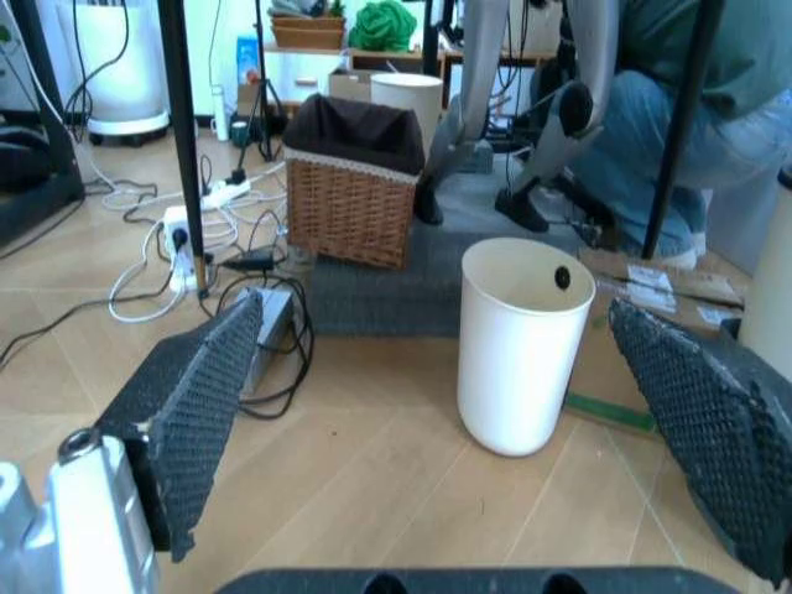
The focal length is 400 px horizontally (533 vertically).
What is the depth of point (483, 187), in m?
1.521
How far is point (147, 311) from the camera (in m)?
1.053
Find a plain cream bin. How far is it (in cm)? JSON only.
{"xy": [520, 340], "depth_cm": 63.3}
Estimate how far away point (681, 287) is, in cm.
80.2
